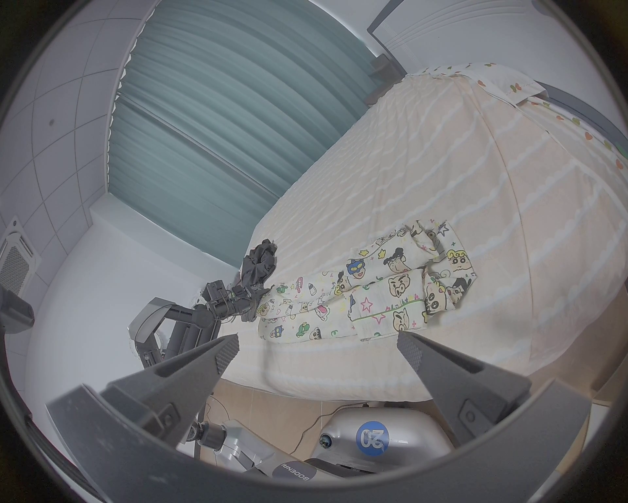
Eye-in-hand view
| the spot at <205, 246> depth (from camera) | 2.51 m |
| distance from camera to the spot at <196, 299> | 2.28 m |
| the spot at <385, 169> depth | 0.49 m |
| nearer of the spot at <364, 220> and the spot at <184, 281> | The spot at <364, 220> |
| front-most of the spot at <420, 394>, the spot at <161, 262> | The spot at <420, 394> |
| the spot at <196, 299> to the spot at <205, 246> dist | 0.87 m |
